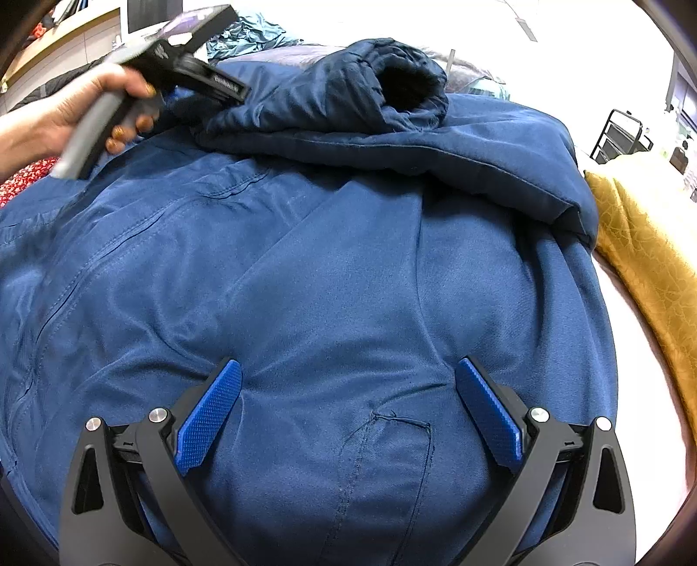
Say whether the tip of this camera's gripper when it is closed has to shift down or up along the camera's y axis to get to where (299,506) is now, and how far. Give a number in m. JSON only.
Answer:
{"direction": "down", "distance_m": 0.037}

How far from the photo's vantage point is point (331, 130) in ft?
0.52

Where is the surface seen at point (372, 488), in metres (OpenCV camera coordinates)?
(0.008, 0.066, 0.068)

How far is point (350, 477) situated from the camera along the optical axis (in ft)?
0.23

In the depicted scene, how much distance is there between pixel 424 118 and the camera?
163mm

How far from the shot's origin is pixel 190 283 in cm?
11.0

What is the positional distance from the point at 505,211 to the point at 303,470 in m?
0.16

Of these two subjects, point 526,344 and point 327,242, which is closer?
point 526,344

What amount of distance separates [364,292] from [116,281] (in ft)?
0.39

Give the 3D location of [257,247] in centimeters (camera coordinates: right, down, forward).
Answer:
(-4.6, -1.9, 13.2)

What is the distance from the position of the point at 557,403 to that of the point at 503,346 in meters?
0.04

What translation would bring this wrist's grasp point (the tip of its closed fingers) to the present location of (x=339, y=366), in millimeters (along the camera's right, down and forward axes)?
(-4, -6, -34)

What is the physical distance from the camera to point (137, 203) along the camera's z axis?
13.2 centimetres

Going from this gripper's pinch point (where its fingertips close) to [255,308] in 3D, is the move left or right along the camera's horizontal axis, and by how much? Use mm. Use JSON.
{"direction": "left", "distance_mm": 38}

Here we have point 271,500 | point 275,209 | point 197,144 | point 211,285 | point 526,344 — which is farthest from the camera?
point 197,144

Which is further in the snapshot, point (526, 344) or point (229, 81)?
point (229, 81)

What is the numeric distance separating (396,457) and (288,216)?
0.13m

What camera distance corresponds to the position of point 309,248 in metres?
0.12

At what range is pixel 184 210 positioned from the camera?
134 mm

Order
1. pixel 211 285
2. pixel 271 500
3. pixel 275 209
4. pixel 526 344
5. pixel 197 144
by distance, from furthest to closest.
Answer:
pixel 197 144 → pixel 275 209 → pixel 211 285 → pixel 526 344 → pixel 271 500

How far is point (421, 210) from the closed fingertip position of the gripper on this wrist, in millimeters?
86

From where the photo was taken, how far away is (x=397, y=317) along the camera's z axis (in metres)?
0.10

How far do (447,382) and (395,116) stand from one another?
156 millimetres

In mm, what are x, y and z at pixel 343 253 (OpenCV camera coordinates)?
(-1, -14, 121)

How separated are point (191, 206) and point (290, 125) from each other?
88 millimetres

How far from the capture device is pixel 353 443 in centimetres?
7.9

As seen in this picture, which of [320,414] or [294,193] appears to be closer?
[320,414]
